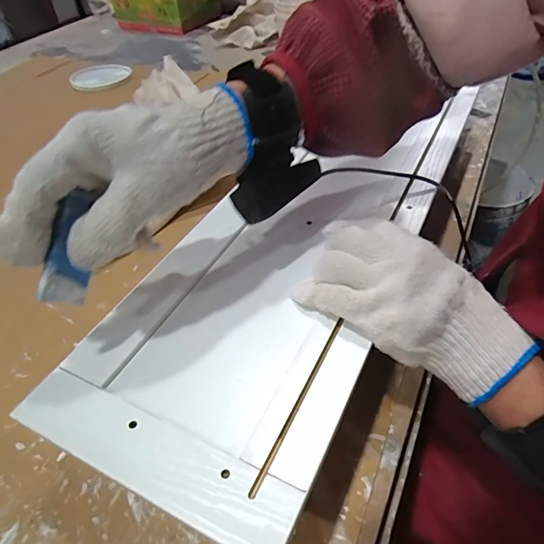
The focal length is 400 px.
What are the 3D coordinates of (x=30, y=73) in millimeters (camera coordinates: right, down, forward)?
(-553, -450, 960)

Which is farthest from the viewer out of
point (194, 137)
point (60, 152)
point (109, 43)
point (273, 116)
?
point (109, 43)

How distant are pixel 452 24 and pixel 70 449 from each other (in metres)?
0.34

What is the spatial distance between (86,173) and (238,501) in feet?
0.61

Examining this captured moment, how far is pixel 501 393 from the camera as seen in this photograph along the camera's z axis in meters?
0.23

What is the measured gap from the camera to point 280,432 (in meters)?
0.22

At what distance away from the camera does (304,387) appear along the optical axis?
237mm

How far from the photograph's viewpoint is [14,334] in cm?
37.9

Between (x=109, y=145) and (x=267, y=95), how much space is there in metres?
0.10

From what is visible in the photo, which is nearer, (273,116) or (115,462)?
(115,462)

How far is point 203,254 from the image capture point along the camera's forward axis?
33.2 centimetres

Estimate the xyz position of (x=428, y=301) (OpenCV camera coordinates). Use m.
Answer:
(0.094, 0.019, 0.241)

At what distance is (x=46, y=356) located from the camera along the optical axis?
356 millimetres

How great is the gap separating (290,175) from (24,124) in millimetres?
932

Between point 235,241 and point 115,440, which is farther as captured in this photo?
point 235,241

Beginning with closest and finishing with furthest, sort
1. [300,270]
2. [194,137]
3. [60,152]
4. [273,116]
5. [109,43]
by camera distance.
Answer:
1. [60,152]
2. [194,137]
3. [273,116]
4. [300,270]
5. [109,43]

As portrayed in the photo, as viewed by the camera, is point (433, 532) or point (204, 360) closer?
point (204, 360)

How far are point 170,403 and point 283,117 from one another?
0.19 metres

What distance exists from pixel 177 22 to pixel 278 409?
3.908ft

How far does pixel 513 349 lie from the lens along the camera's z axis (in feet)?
0.76

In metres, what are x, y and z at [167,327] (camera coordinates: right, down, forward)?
(-0.074, 0.040, 0.279)

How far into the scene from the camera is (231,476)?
20.0 cm

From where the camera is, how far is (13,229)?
20.9 centimetres
